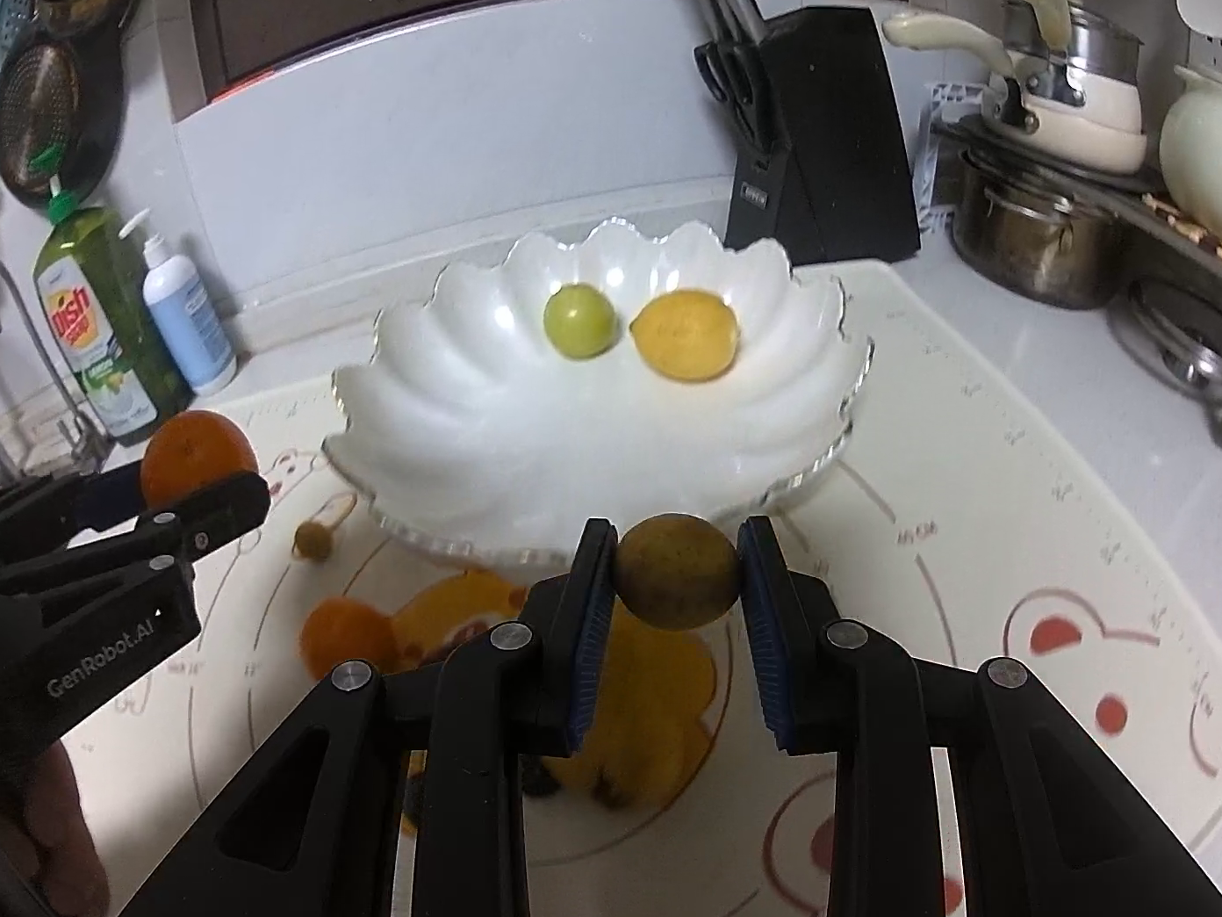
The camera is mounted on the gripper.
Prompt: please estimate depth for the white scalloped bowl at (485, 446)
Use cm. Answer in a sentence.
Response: Looking through the camera, the white scalloped bowl at (485, 446) is about 30.3 cm away.

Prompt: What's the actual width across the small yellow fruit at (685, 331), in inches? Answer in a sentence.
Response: The small yellow fruit at (685, 331) has a width of 2.3 in.

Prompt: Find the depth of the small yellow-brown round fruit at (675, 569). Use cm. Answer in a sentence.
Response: Looking through the camera, the small yellow-brown round fruit at (675, 569) is about 10.6 cm away.

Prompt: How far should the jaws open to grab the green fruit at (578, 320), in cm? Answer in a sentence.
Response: The width across the green fruit at (578, 320) works out to 4.8 cm.

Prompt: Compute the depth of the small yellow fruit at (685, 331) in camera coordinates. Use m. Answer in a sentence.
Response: The small yellow fruit at (685, 331) lies at roughly 0.305 m from the camera.

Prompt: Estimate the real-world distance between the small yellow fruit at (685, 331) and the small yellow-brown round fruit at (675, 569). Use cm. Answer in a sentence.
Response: distance from the small yellow fruit at (685, 331) to the small yellow-brown round fruit at (675, 569) is roughly 21.1 cm

